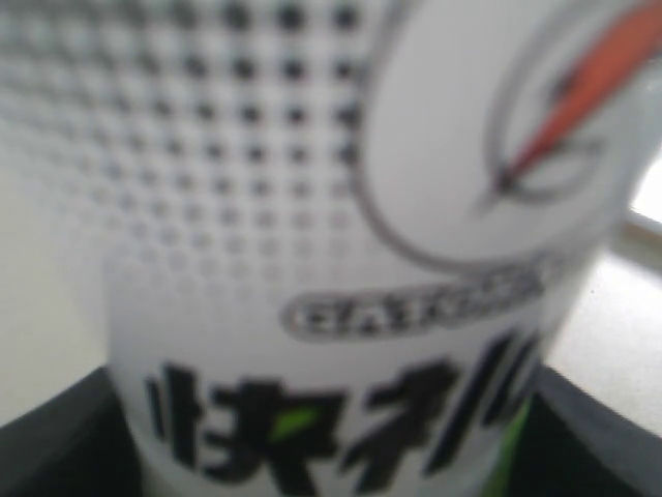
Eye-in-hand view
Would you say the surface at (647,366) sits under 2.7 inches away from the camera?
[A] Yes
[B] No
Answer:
[B]
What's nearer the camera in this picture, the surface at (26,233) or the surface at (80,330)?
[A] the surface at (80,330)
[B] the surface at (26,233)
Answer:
[A]
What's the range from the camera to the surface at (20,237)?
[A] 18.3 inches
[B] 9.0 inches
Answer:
[B]
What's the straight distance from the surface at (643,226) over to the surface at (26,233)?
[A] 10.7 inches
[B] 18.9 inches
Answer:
[A]
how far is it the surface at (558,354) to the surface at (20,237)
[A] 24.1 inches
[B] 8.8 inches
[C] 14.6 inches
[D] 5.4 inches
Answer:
[B]
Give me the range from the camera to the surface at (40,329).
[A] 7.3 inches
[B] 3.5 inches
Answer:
[A]
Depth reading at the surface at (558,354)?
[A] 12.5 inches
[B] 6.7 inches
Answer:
[B]
